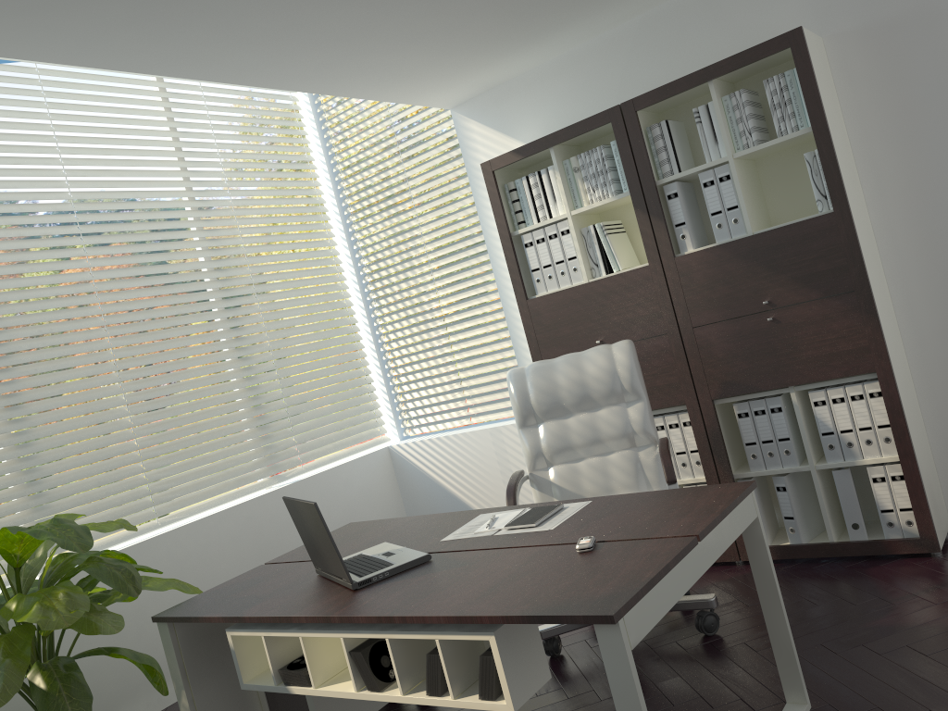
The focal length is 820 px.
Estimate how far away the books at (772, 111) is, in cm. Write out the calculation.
Edges: (767, 79), (780, 137)
Physical size ≈ 25.9 cm
Apparent size = √((780 − 767)² + (137 − 79)²) = 59 px
Depth = focal length × physical size ÷ apparent size = 820 × 25.9 ÷ 59 = 360.0 cm
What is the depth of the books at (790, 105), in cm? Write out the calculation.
Edges: (782, 73), (795, 131)
Physical size ≈ 25.6 cm
Apparent size = √((795 − 782)² + (131 − 73)²) = 59 px
Depth = focal length × physical size ÷ apparent size = 820 × 25.6 ÷ 59 = 355.8 cm
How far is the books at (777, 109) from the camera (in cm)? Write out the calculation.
Edges: (771, 77), (783, 135)
Physical size ≈ 25.5 cm
Apparent size = √((783 − 771)² + (135 − 77)²) = 59 px
Depth = focal length × physical size ÷ apparent size = 820 × 25.5 ÷ 59 = 354.4 cm
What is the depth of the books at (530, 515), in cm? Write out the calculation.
Edges: (505, 528), (563, 504)
Physical size ≈ 21.2 cm
Apparent size = √((563 − 505)² + (528 − 504)²) = 63 px
Depth = focal length × physical size ÷ apparent size = 820 × 21.2 ÷ 63 = 275.9 cm
